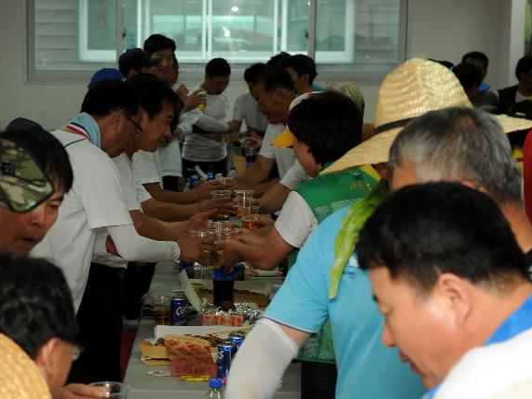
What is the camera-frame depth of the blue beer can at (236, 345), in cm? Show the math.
Edge pixels: (244, 336), (233, 358)
True size across the line of sight ~ 9.0 cm
Size in pixels = sqrt((244 - 233)**2 + (358 - 336)**2) = 25 px
Focal length ~ 1010 px
Distance from the camera = focal length * true size / size in pixels = 1010 * 9.0 / 25 = 363.6 cm
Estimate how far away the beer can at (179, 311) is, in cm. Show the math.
Edge pixels: (179, 297), (179, 325)
True size across the line of sight ~ 11.9 cm
Size in pixels = 325 - 297 = 28 px
Distance from the camera = focal length * true size / size in pixels = 1010 * 11.9 / 28 = 429.2 cm
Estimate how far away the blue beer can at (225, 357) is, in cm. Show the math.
Edge pixels: (231, 341), (218, 377)
True size across the line of sight ~ 12.4 cm
Size in pixels = sqrt((231 - 218)**2 + (377 - 341)**2) = 38 px
Distance from the camera = focal length * true size / size in pixels = 1010 * 12.4 / 38 = 329.6 cm
